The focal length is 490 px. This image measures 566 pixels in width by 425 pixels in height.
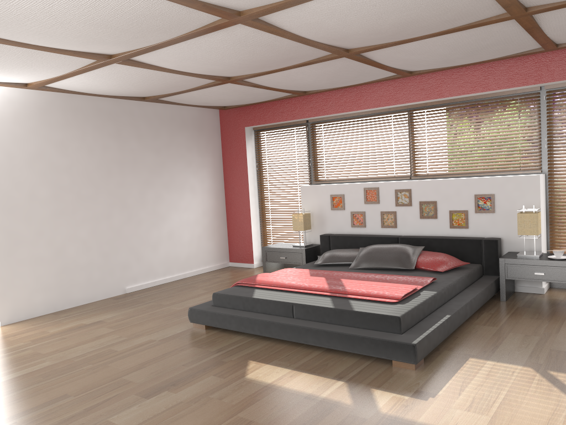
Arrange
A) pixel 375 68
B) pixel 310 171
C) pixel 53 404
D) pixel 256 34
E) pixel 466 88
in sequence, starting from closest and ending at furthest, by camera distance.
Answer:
pixel 53 404 < pixel 256 34 < pixel 375 68 < pixel 466 88 < pixel 310 171

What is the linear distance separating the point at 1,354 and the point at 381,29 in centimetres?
396

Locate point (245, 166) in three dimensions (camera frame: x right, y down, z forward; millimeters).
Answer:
(-564, -679, 7299)

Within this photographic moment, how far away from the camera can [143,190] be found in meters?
6.39

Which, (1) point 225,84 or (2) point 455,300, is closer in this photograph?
(2) point 455,300

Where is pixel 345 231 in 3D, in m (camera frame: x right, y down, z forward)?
(0.80, 0.24, 6.26)

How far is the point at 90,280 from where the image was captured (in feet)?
18.9

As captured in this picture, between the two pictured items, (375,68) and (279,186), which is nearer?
(375,68)

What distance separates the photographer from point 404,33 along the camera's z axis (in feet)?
11.9

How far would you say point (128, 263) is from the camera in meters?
6.19

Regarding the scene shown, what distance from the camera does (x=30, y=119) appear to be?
522 cm

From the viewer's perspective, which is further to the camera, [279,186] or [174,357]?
[279,186]

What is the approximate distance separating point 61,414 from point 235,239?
15.5ft

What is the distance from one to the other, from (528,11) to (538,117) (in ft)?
6.50

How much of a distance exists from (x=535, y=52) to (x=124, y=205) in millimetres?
4854

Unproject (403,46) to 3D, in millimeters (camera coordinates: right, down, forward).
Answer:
(1018, -1395, 4131)

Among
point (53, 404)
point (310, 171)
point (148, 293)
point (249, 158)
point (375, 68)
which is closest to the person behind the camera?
point (53, 404)

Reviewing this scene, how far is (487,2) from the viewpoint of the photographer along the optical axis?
10.3 ft

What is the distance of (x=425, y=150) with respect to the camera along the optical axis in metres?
5.84

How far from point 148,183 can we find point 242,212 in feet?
5.08

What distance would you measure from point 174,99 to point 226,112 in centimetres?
148

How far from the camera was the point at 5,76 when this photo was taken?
420cm

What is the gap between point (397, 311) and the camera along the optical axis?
3550mm
